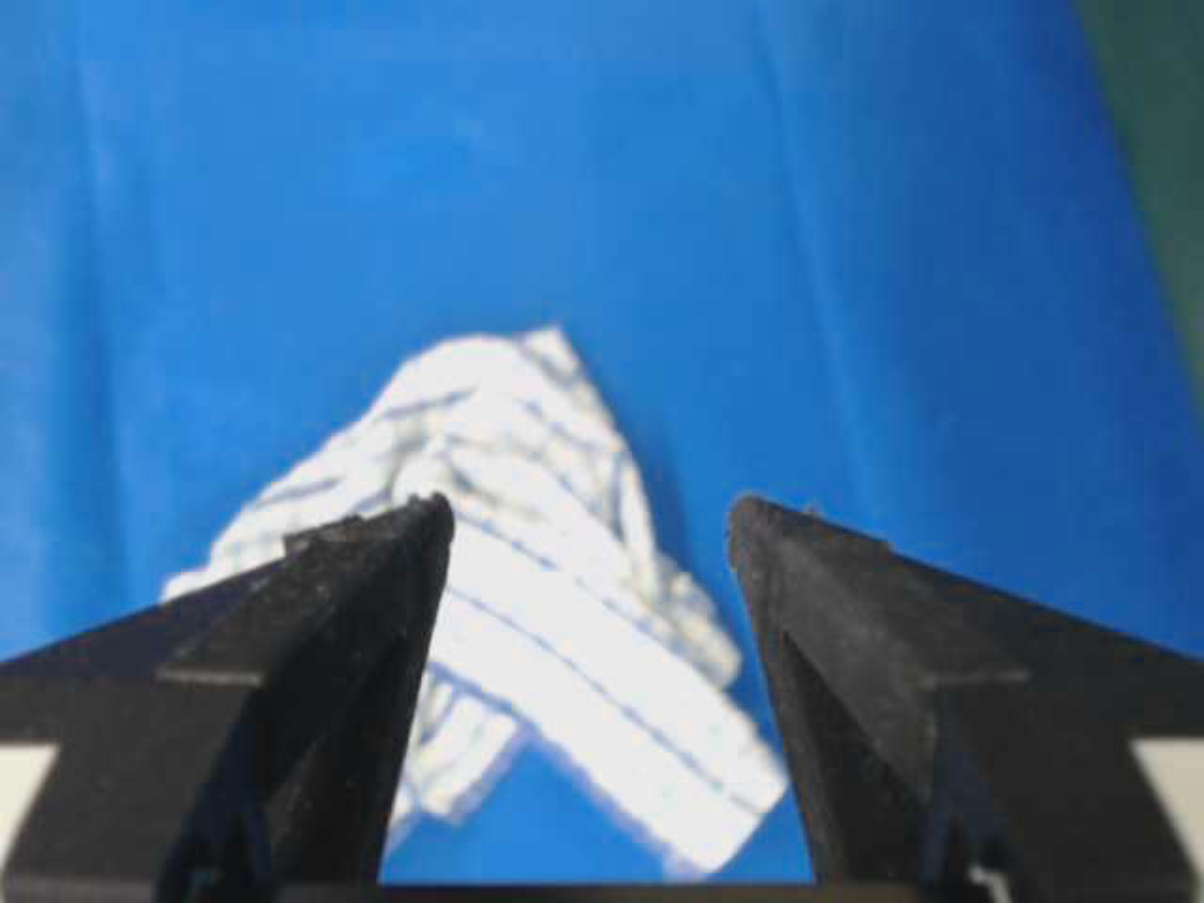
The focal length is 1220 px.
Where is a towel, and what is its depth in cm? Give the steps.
Pixel: (548, 565)
Edges: (335, 434), (725, 862)
Size in the image = √((725 - 335)² + (862 - 434)²) = 579 px
Real size ≈ 21.1 cm
Depth = focal length × real size / size in the image = 1220 × 21.1 / 579 = 44.5 cm
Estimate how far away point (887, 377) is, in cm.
50.1
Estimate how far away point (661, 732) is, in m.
0.44
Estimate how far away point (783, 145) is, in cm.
51.9
